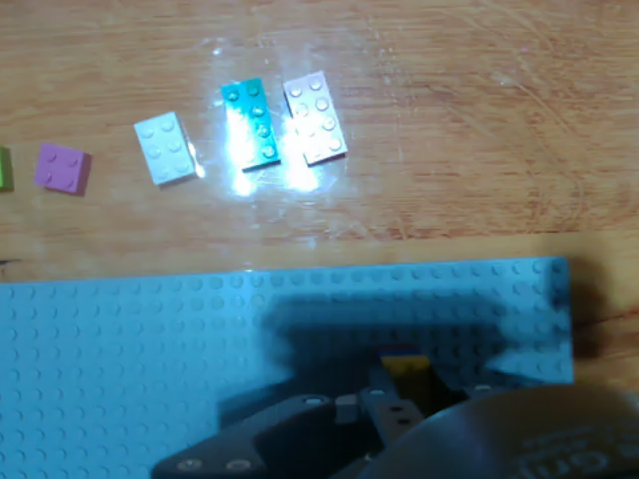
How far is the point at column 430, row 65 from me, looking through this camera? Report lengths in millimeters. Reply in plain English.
It's 242 mm away.
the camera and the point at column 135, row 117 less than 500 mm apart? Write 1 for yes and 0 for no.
1
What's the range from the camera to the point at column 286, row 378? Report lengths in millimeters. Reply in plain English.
235 mm.
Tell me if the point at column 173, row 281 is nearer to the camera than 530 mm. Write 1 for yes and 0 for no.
1
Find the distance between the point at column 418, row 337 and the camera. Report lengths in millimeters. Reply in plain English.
I'd estimate 238 mm.
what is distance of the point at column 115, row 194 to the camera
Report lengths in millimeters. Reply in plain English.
Around 236 mm.
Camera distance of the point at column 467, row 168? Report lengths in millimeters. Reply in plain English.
I'd estimate 243 mm.
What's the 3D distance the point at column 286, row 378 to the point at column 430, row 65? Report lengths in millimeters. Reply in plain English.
They're about 136 mm apart.
